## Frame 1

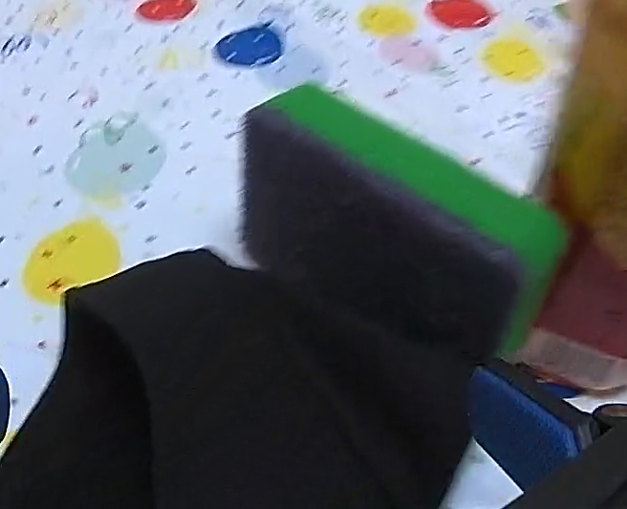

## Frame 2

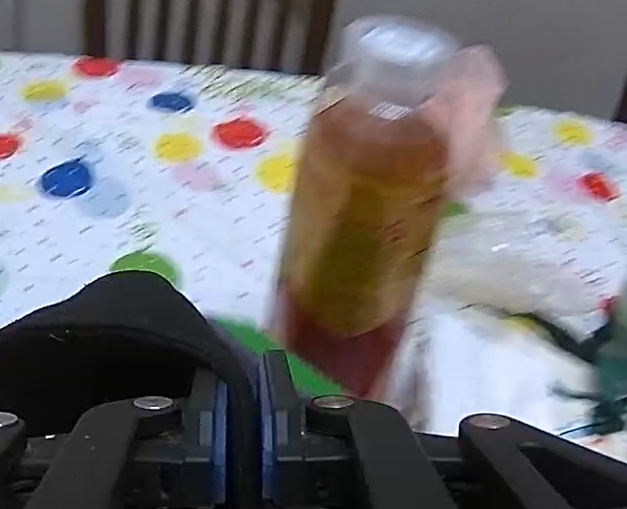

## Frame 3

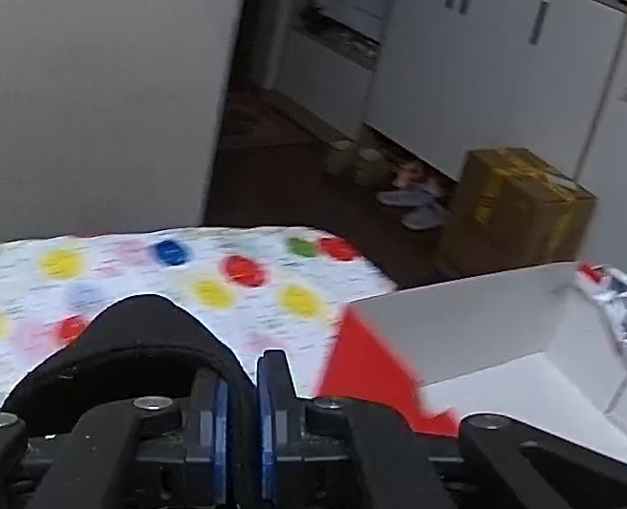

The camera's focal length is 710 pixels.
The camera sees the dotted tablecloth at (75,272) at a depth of 24.4in.
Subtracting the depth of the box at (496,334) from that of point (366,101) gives 88.4in.
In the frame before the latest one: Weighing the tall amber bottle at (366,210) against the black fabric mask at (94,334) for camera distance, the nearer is the black fabric mask.
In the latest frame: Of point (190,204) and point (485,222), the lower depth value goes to point (190,204).
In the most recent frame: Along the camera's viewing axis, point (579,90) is 81.4in out.
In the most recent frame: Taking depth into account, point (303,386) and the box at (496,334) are 7.1in apart.
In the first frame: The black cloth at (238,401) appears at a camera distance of 7.6in.
